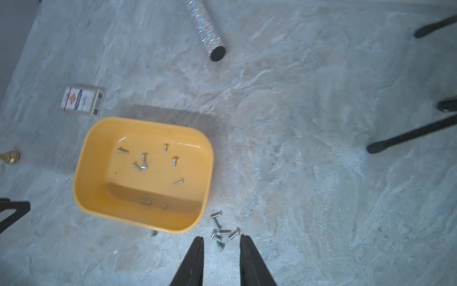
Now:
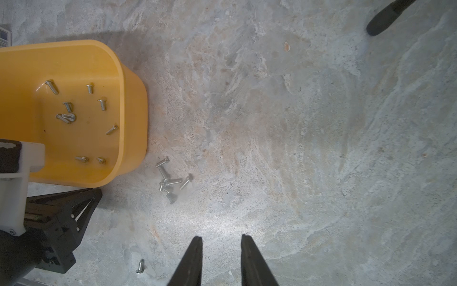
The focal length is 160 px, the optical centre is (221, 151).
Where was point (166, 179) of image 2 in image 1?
[218, 229]
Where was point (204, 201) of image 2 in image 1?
hidden
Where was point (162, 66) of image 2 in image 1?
[225, 142]
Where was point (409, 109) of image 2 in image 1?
[395, 204]
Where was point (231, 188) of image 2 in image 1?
[270, 244]
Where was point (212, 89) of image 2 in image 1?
[261, 166]
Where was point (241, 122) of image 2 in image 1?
[281, 193]
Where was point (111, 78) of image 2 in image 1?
[184, 144]
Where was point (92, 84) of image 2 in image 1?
[167, 145]
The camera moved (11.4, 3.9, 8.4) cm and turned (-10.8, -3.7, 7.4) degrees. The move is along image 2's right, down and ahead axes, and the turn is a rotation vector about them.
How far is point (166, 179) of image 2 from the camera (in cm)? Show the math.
Same point in image 1: (218, 229)
Lens distortion: small, but non-square pixels can throw off triangulation
Depth ≈ 25.1 cm
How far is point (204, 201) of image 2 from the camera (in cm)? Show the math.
Same point in image 1: hidden, so can't triangulate
Depth ≈ 24.2 cm
